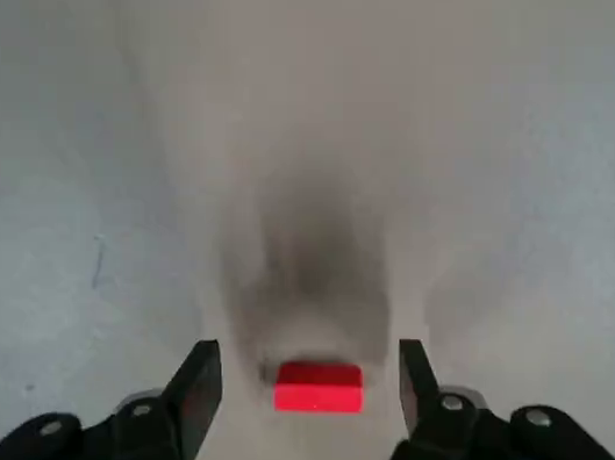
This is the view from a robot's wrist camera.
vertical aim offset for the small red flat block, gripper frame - down 13mm
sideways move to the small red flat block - right 2mm
